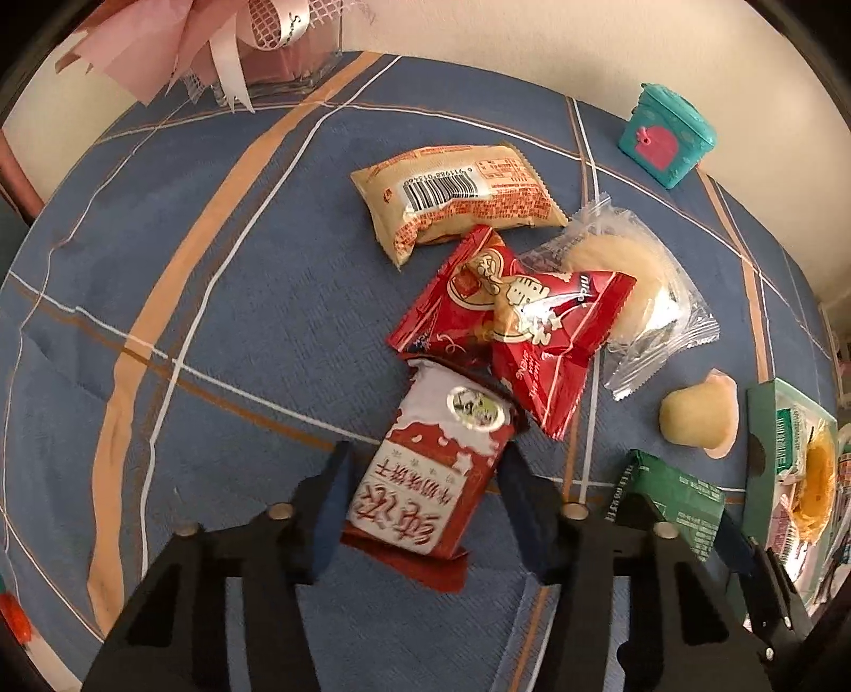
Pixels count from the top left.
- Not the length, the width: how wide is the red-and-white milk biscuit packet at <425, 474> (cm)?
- 3.8 cm
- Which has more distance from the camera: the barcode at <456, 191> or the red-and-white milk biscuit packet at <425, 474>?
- the barcode
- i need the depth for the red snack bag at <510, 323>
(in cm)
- 10.2 cm
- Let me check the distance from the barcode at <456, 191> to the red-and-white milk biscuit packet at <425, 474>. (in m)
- 0.113 m
